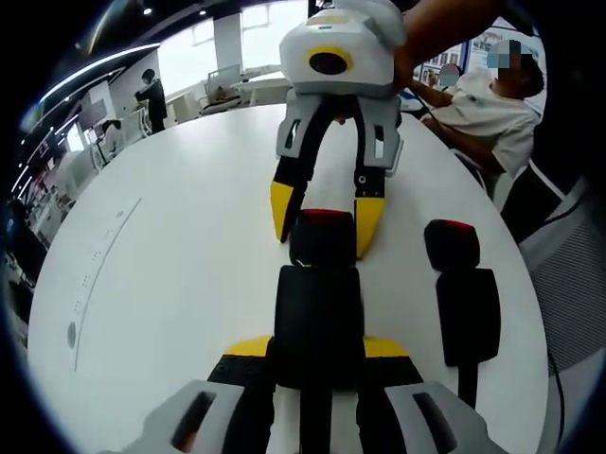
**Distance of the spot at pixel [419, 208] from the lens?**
20.2 cm

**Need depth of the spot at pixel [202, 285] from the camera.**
14.7 cm

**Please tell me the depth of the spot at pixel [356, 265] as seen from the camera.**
15.9 cm

